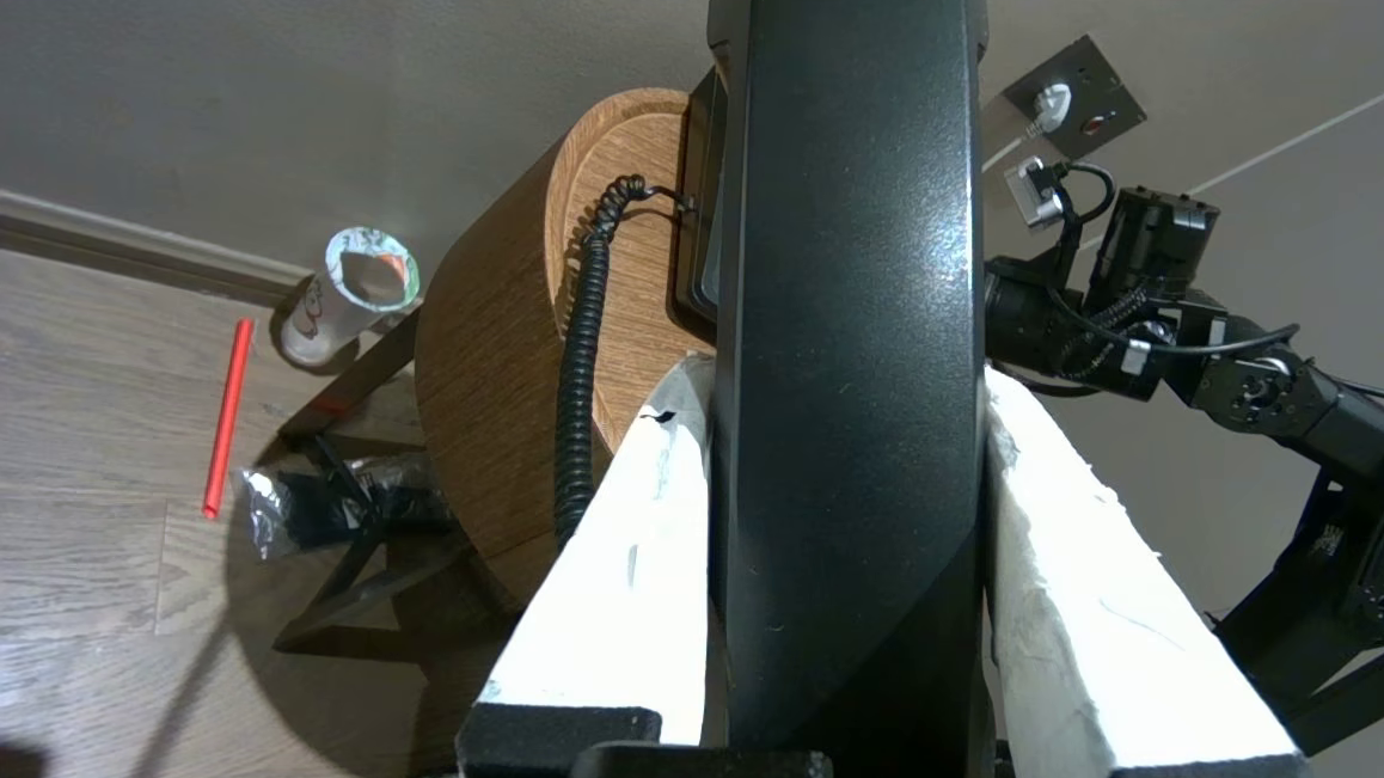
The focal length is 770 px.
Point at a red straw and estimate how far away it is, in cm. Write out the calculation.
Pixel: (246, 324)
Edge pixels: (209, 518), (246, 319)
Apparent size = sqrt((246 - 209)**2 + (518 - 319)**2) = 202 px
True size ~ 22.9 cm
Distance from the camera = focal length * true size / apparent size = 770 * 22.9 / 202 = 87.3 cm
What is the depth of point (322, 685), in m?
0.812
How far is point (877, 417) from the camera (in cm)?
9.6
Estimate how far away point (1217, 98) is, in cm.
84.2
